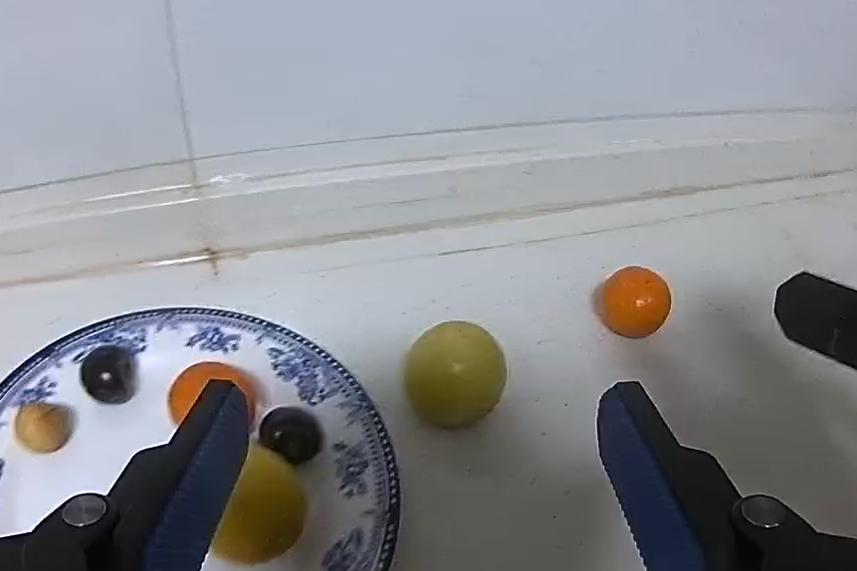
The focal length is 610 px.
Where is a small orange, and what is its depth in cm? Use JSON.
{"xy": [632, 300], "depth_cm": 31.6}
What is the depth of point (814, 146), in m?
0.473
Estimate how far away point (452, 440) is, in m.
0.276
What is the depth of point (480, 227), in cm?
40.9
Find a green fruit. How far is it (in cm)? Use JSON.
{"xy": [456, 375], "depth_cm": 26.4}
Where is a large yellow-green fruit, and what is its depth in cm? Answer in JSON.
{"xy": [264, 504], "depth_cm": 20.4}
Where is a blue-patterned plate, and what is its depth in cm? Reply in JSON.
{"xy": [373, 477], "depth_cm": 24.5}
